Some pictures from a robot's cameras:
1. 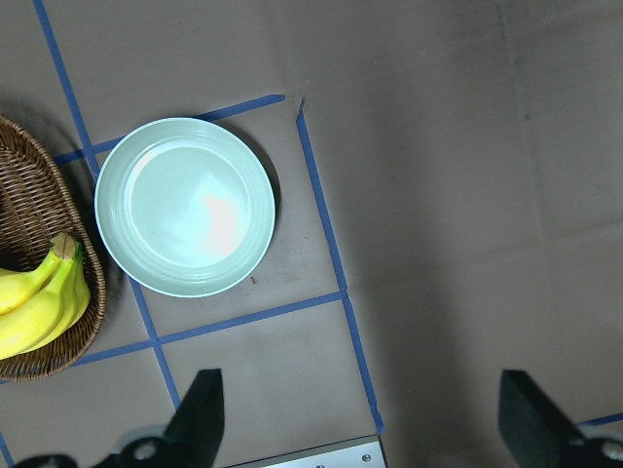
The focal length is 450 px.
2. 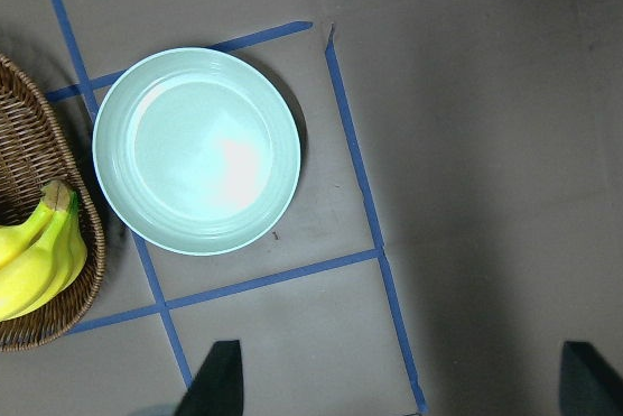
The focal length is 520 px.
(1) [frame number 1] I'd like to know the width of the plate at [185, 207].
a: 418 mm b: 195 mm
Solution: b
